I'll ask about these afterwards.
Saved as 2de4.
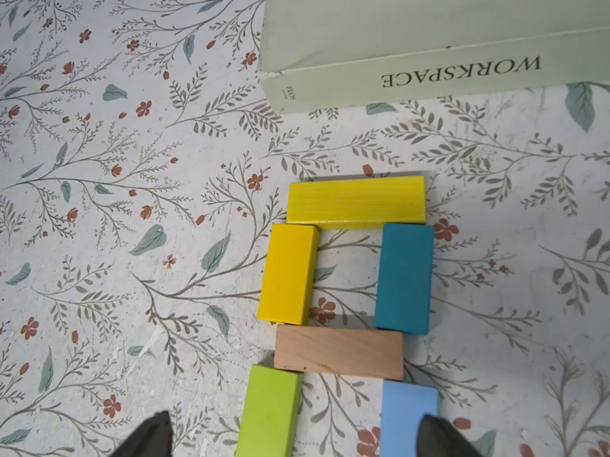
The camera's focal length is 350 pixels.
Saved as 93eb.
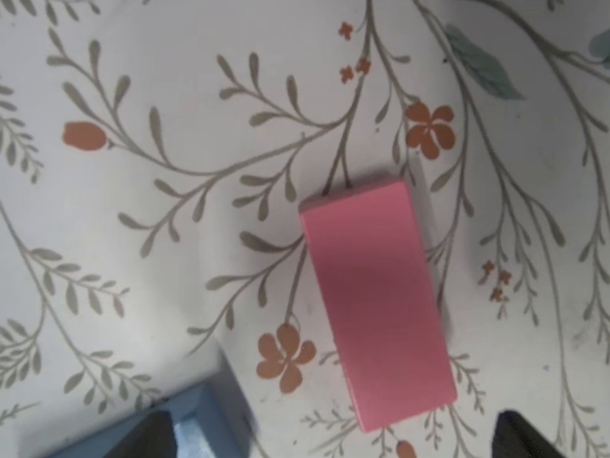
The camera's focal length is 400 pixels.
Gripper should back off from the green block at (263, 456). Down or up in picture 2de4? up
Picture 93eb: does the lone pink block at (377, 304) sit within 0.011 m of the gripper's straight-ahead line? no
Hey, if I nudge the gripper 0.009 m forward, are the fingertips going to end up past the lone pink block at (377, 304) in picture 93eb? no
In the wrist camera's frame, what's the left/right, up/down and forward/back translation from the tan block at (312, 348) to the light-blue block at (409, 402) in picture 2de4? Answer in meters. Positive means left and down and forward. [-0.051, +0.020, -0.022]
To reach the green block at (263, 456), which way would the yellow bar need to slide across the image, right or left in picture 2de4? left
